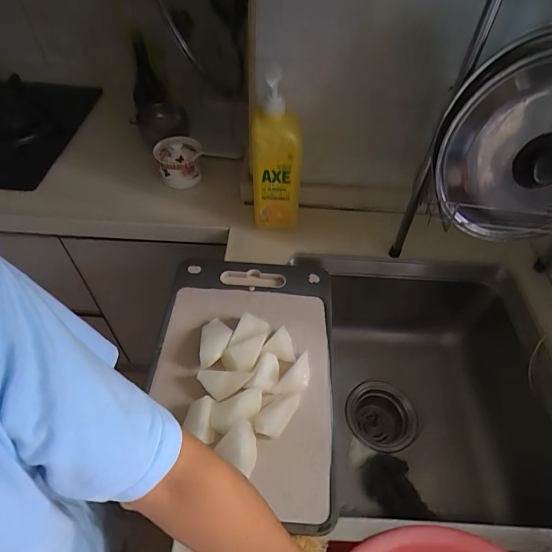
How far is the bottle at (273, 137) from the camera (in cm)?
65.8
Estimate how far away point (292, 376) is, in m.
0.518
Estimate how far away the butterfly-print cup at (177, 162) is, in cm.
80.8
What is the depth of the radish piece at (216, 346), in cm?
55.3
